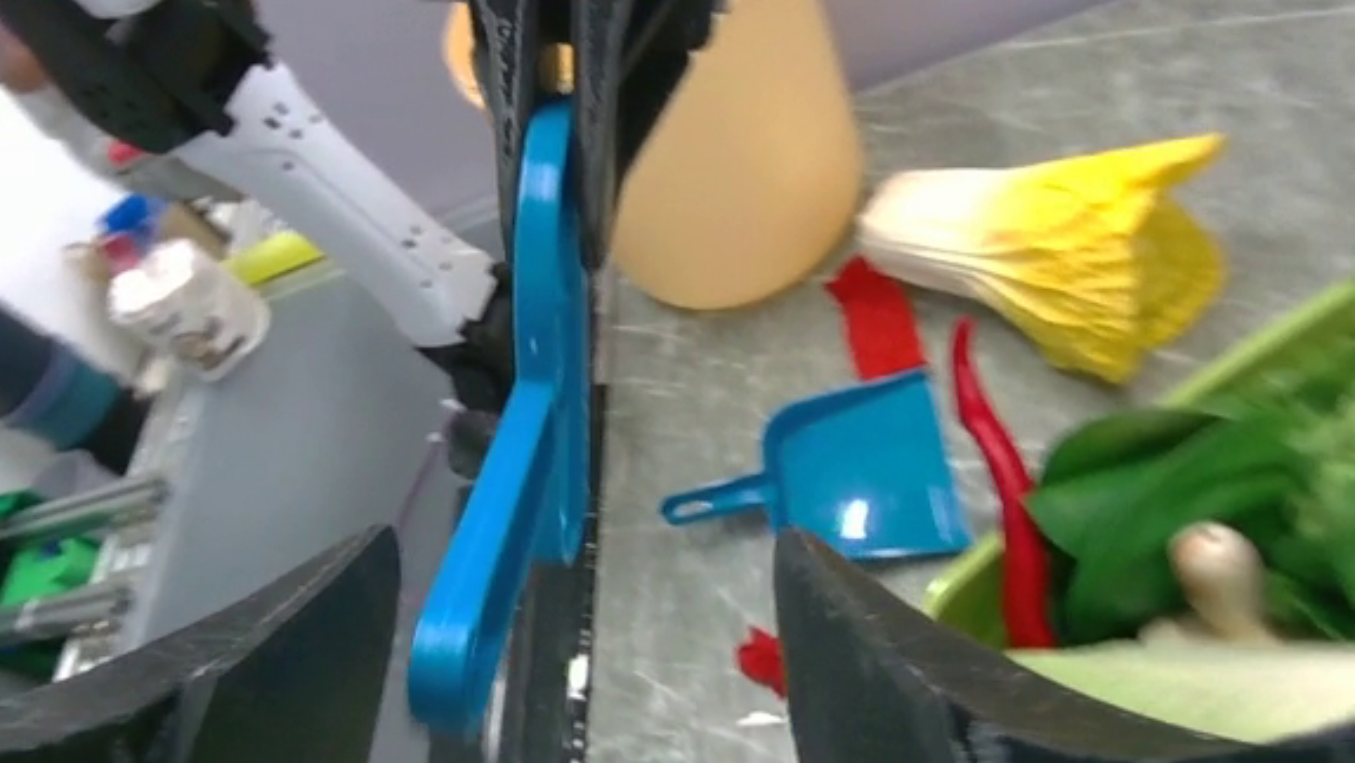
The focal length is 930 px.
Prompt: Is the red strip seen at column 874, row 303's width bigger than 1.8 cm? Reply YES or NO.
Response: YES

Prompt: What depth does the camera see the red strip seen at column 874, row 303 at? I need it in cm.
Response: Close to 64.5 cm.

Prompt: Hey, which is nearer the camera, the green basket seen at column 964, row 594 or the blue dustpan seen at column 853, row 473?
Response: It looks like the green basket is nearer.

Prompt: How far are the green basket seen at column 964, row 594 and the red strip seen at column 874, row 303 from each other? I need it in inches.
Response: That's roughly 10.2 in.

